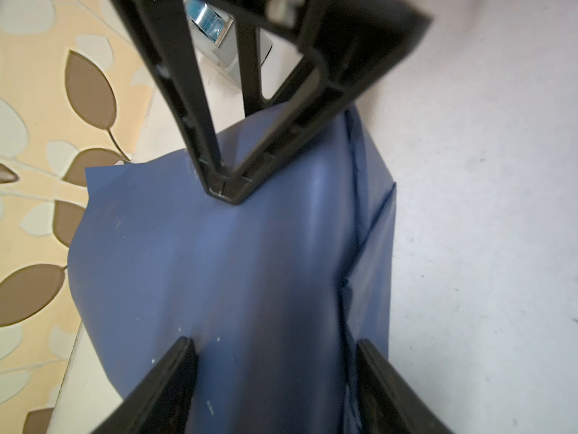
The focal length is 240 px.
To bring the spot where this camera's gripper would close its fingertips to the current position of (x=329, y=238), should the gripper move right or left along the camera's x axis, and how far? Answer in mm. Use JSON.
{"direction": "right", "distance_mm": 21}

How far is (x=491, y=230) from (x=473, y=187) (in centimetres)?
2.0

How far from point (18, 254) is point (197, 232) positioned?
1.463ft

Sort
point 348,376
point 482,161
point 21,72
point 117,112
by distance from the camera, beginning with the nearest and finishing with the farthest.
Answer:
point 348,376, point 482,161, point 21,72, point 117,112

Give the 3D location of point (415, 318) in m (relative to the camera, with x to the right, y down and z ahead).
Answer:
(0.060, 0.045, 0.119)

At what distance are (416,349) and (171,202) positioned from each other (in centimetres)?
15.3

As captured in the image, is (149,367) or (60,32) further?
(60,32)

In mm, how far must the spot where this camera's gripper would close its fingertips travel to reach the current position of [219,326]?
25

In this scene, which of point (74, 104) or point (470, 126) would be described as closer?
point (470, 126)

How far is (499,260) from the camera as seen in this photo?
10.6 centimetres

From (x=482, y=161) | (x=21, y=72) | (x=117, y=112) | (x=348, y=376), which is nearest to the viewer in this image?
(x=348, y=376)

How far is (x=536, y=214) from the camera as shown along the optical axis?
103 mm

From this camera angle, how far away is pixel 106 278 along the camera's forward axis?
0.17 meters

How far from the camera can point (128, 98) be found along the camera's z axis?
17.46 inches

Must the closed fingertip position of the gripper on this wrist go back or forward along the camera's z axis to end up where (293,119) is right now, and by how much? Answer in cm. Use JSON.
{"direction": "back", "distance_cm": 1.8}

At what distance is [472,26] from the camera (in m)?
0.14

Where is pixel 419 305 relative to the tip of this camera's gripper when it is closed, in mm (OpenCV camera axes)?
(68, -11, 25)

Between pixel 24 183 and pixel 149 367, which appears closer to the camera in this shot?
pixel 149 367

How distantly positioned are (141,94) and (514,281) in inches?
22.80

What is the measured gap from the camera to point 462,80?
0.13 meters

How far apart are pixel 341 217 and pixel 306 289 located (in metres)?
0.03

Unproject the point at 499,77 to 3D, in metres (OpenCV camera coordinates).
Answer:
(0.101, -0.063, 0.122)

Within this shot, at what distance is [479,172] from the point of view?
118mm

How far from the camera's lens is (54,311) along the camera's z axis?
39.7 centimetres

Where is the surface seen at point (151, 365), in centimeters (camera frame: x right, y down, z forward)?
(-7.5, 7.5, 12.6)

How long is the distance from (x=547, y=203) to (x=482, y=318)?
5.0 cm

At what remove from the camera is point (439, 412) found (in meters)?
0.11
